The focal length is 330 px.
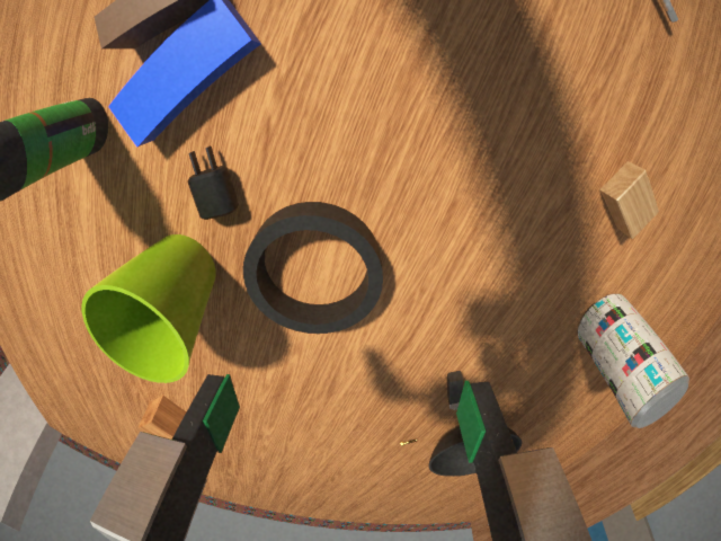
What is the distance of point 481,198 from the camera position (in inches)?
8.26

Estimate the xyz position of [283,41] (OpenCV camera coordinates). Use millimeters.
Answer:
(-45, -134, 154)

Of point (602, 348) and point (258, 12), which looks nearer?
point (258, 12)

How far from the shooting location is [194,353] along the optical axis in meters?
0.29

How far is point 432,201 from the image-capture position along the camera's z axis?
211mm

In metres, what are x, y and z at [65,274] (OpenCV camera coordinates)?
(-0.302, 0.004, 0.238)

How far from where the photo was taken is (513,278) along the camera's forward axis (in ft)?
0.81

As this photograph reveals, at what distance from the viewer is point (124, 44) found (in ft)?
0.42

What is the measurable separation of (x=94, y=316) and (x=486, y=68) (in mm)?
295

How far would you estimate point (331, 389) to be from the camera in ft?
1.04

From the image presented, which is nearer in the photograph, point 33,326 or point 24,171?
point 24,171

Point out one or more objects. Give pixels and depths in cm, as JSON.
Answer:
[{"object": "plug", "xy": [212, 188], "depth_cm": 18.4}, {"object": "block", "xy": [183, 70], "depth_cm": 14.2}, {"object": "cup", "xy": [168, 292], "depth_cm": 16.6}, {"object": "bottle", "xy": [49, 141], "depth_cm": 11.7}]

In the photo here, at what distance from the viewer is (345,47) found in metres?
0.16

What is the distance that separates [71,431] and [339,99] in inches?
32.36

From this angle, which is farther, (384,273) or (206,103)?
(384,273)

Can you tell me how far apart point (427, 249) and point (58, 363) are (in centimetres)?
52.5

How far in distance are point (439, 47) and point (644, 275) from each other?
0.973 feet

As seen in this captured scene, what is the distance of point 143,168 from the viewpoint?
0.19 meters
